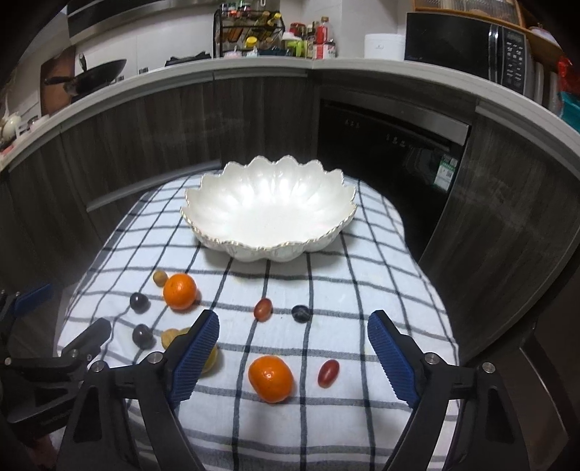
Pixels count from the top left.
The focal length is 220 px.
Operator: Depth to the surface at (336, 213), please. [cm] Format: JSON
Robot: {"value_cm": 37}
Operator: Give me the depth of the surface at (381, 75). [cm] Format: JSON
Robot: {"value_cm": 45}
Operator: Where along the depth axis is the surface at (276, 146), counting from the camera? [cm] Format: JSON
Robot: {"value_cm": 84}
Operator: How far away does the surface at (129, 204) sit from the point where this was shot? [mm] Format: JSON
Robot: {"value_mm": 680}
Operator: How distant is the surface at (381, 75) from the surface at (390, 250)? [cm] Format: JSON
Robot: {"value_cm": 52}
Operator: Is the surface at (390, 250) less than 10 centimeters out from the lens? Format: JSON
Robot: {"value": false}
